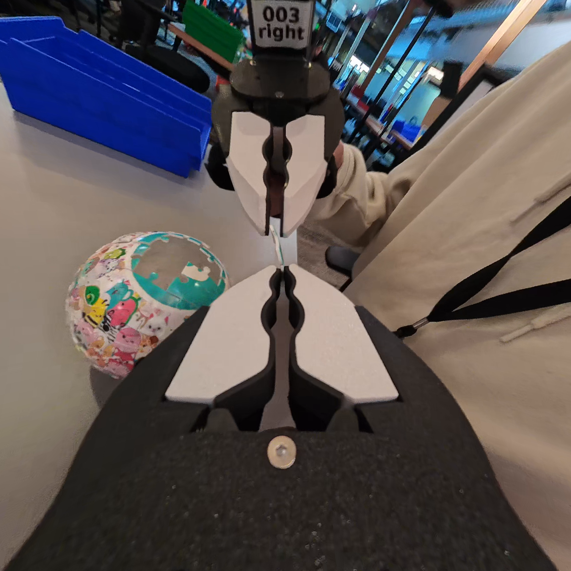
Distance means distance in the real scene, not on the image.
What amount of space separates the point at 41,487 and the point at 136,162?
473 millimetres

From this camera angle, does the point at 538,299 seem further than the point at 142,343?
Yes

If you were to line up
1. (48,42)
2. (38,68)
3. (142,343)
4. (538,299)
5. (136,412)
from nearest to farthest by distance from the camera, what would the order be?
(136,412) → (142,343) → (538,299) → (38,68) → (48,42)

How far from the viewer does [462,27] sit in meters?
4.329

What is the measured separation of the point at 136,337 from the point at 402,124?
3.337 meters

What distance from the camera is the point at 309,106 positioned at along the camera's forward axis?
172mm

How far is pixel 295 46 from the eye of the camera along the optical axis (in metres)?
0.176

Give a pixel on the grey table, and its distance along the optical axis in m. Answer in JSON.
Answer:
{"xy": [46, 216], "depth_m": 0.292}

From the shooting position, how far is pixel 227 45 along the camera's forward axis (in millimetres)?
1295

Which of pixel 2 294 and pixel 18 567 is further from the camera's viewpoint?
pixel 2 294

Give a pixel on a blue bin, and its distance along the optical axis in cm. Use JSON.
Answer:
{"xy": [102, 92], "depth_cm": 36.6}

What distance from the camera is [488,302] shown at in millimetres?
214

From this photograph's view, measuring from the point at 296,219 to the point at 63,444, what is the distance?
0.240 m

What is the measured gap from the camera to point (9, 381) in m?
0.189

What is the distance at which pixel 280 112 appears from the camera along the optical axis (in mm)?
175

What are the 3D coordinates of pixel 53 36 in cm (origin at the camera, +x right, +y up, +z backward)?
(-41.8, 44.9, -43.2)

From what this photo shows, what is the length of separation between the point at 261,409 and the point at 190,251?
7.40 inches

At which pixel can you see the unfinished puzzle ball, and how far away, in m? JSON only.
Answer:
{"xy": [139, 302], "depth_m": 0.154}

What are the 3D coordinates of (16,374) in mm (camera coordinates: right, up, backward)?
(-217, -72, -193)

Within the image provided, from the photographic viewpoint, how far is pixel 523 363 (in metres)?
0.192
